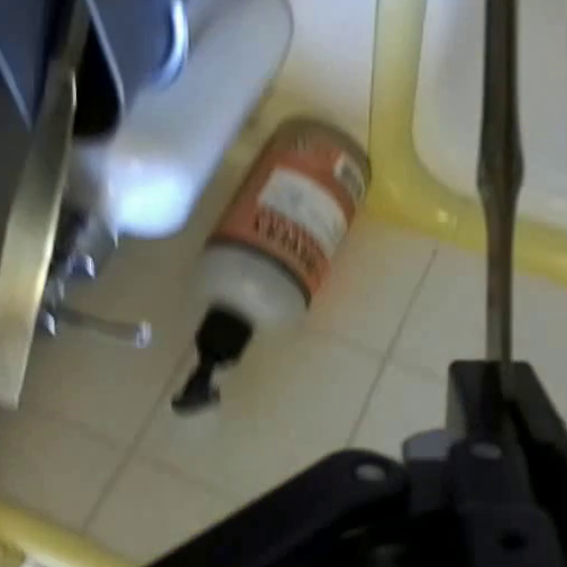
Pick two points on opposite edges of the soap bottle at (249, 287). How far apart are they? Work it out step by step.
Real size ≈ 18.4 cm
Endpoints: (177, 411), (341, 131)
Size in pixels = √((341 - 177)² + (411 - 131)²) = 324 px
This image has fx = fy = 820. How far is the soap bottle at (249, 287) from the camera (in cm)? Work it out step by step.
Depth = focal length · real size / size in pixels = 820 · 18.4 / 324 = 46.6 cm
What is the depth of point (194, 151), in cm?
38.0
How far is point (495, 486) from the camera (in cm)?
11.6
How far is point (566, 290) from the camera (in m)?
0.506
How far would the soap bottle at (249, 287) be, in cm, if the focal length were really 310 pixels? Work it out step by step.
Depth = focal length · real size / size in pixels = 310 · 18.4 / 324 = 17.6 cm
